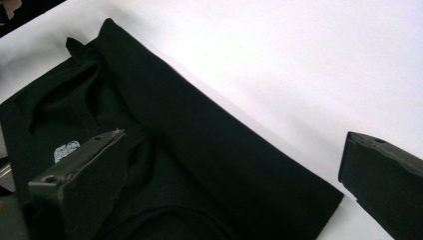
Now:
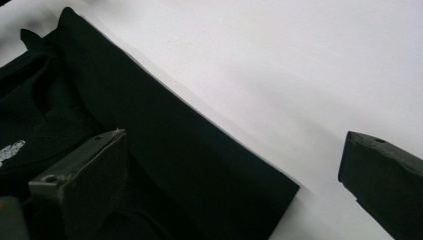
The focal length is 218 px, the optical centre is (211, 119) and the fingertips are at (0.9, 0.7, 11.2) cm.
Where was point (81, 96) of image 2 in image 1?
[126, 102]
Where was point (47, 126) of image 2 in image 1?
[98, 129]
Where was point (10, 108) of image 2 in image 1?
[66, 111]
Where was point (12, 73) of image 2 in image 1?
[69, 79]
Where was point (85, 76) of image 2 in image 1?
[129, 84]
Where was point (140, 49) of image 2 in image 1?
[180, 61]
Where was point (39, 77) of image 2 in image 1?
[91, 83]
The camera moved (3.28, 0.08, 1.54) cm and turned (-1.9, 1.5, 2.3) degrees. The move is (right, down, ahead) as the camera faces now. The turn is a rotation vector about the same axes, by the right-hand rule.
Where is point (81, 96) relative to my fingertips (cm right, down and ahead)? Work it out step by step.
Same point in image 1: (126, 102)
Lens distortion: small
Without the rotation = (126, 102) rotated by (1.9, -1.5, -2.3) degrees = (118, 98)
Disparity in x = 118 − 81 = 37 px
Pixels from centre = 118 − 211 = -93 px
Depth = (focal length × move right − pixels from centre × move ahead) ÷ disparity = (218 × 3.28 − (-93) × 1.54) ÷ 37 = (715.04 − (-143.22)) ÷ 37 = 858.26 ÷ 37 = 23.2 cm
Right of the camera ≈ -14.0 cm
Down from the camera ≈ -2.5 cm
Offset = (right, down, depth) − fingertips = (-14.0, -2.5, 23.2) − (0.9, 0.7, 11.2) = (-14.9, -3.2, 12.0) cm
Between the fingers? no
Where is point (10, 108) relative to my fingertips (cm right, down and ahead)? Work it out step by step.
Same point in image 1: (66, 111)
Lens distortion: small
Without the rotation = (66, 111) rotated by (1.9, -1.5, -2.3) degrees = (57, 110)
Disparity in x = 57 − 10 = 47 px
Pixels from centre = 57 − 211 = -154 px
Depth = (focal length × move right − pixels from centre × move ahead) ÷ disparity = (218 × 3.28 − (-154) × 1.54) ÷ 47 = (715.04 − (-237.16)) ÷ 47 = 952.2 ÷ 47 = 20.3 cm
Right of the camera ≈ -18.9 cm
Down from the camera ≈ -1.1 cm
Offset = (right, down, depth) − fingertips = (-18.9, -1.1, 20.3) − (0.9, 0.7, 11.2) = (-19.8, -1.8, 9.1) cm
Between the fingers? no
